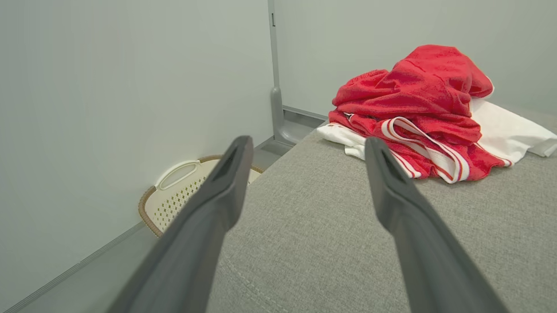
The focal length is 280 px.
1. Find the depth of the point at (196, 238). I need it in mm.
Approx. 71 mm
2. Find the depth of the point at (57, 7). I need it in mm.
Approx. 413 mm
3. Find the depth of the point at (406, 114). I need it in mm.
Approx. 309 mm
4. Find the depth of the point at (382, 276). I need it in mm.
Approx. 231 mm
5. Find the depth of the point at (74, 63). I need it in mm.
Approx. 459 mm
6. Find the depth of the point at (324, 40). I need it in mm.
Approx. 900 mm
